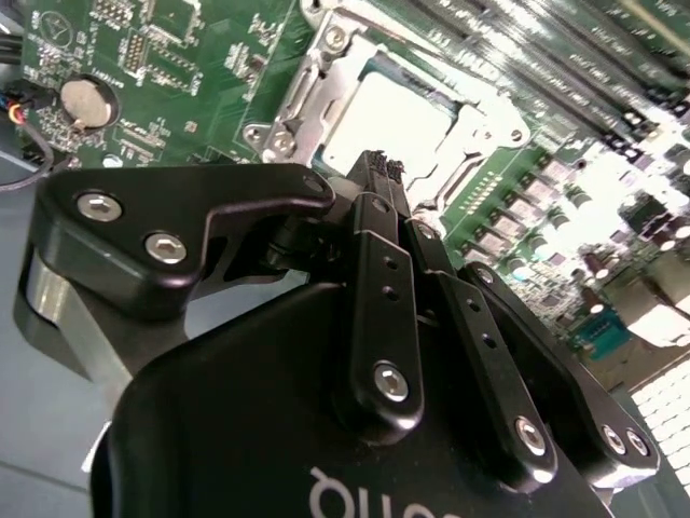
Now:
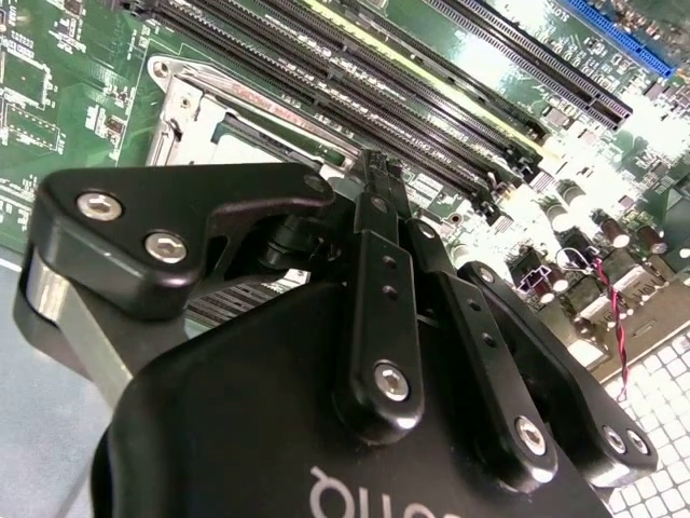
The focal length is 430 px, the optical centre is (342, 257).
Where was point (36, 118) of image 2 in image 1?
[176, 57]
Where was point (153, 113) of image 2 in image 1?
[297, 51]
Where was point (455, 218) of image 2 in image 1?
[581, 164]
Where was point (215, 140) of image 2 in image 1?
[360, 78]
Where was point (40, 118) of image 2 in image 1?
[180, 57]
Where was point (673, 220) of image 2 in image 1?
out of view
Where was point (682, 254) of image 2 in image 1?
out of view
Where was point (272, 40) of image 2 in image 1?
out of view
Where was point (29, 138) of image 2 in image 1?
[165, 79]
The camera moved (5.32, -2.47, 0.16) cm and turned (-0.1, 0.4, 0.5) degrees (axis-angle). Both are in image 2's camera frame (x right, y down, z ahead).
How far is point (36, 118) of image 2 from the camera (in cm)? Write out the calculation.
Same point in image 1: (176, 57)
Lens distortion: small
Without the rotation = (176, 57) rotated by (0.1, -0.4, -0.5) degrees = (171, 57)
Parallax in x = 171 − 36 = 135 px
Pixels from centre = 171 − 342 = -171 px
Depth = (focal length × move right − pixels from centre × move ahead) / parallax = (430 × 5.32 − (-171) × 0.16) / 135 = (2287.6 − (-27.36)) / 135 = 2314.96 / 135 = 17.1 cm
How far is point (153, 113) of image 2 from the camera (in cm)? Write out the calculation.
Same point in image 1: (297, 51)
Lens distortion: small
Without the rotation = (297, 51) rotated by (0.1, -0.4, -0.5) degrees = (292, 50)
Parallax in x = 292 − 153 = 139 px
Pixels from centre = 292 − 342 = -50 px
Depth = (focal length × move right − pixels from centre × move ahead) / parallax = (430 × 5.32 − (-50) × 0.16) / 139 = (2287.6 − (-8)) / 139 = 2295.6 / 139 = 16.5 cm
